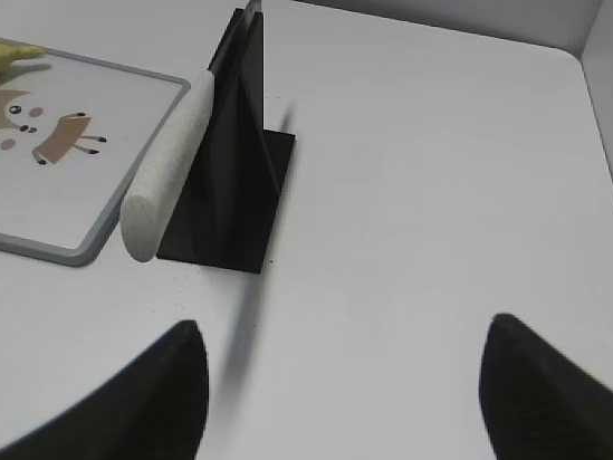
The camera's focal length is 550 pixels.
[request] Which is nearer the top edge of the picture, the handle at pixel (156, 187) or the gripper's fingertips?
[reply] The handle at pixel (156, 187)
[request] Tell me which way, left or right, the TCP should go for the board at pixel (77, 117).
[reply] Left
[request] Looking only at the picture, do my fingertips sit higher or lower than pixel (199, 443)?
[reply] Higher
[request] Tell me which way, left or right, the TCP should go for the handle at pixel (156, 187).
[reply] Left
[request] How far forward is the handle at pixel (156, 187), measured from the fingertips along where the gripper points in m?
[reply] Roughly 0.147 meters
